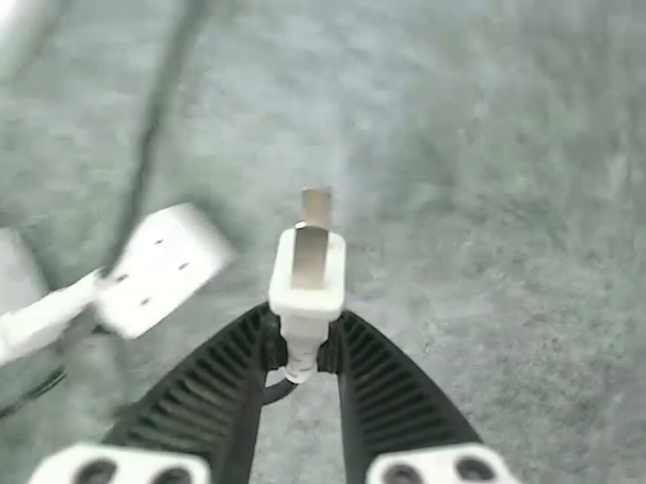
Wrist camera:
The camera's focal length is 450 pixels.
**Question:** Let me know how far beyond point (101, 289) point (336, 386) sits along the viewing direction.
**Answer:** about 1.1 inches

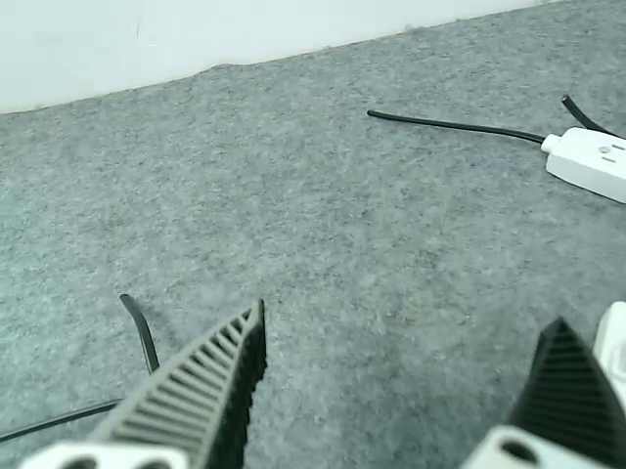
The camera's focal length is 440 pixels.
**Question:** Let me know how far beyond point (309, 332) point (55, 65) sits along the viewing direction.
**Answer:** about 7.7 inches

